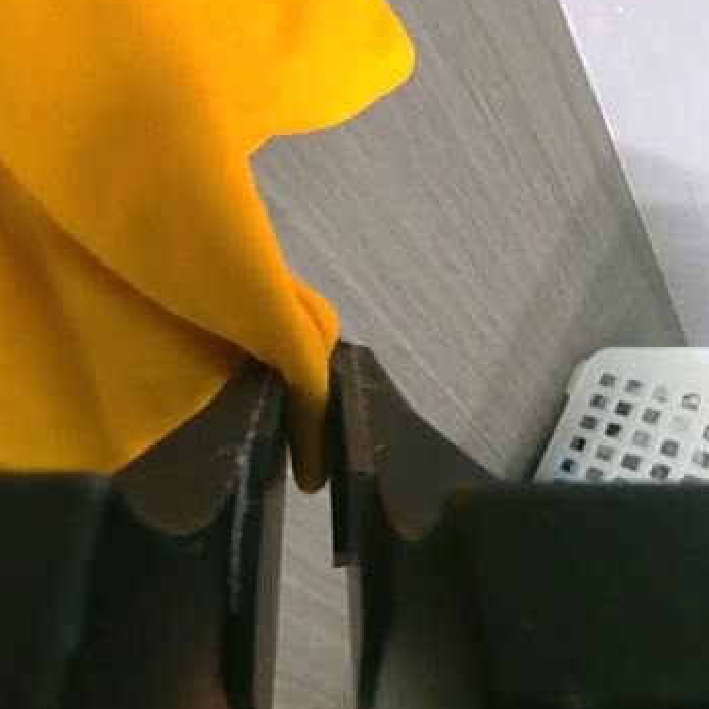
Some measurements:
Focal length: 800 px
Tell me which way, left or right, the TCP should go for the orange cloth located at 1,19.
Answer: left
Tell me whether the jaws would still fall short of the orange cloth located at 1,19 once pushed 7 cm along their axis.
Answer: no
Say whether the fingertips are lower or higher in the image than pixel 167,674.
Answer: higher
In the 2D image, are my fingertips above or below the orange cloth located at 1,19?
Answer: below
